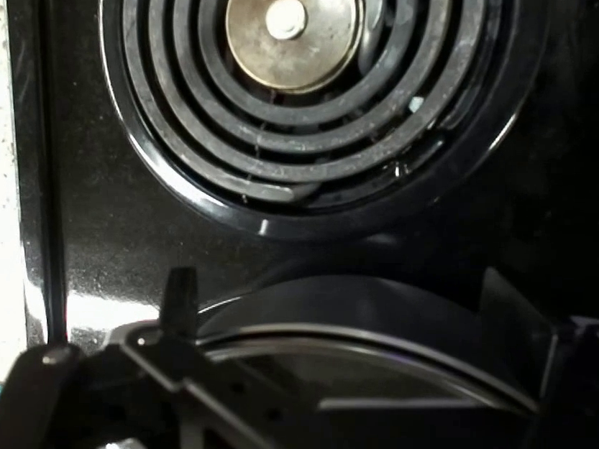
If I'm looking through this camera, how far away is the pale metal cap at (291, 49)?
21.2 cm from the camera.
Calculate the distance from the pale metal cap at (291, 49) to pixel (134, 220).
Just about 11.6 cm.
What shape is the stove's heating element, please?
It is a round, flat spiral.
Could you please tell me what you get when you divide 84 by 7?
Dividing 84 by 7 gives 12.
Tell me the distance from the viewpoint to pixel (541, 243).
Depth: 22.3 cm.
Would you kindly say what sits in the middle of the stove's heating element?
A metal disc
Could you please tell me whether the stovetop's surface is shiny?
Yes, it is shiny.
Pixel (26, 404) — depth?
8.8 cm.
